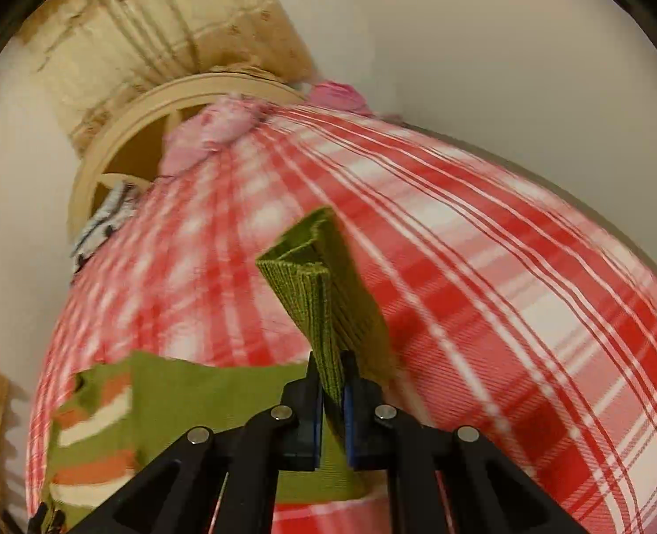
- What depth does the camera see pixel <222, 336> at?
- about 276 mm
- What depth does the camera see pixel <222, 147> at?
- about 1010 mm
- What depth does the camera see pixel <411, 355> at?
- about 186 mm
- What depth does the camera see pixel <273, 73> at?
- about 1266 mm
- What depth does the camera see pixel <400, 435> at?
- about 64 mm
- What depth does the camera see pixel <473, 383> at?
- about 152 mm
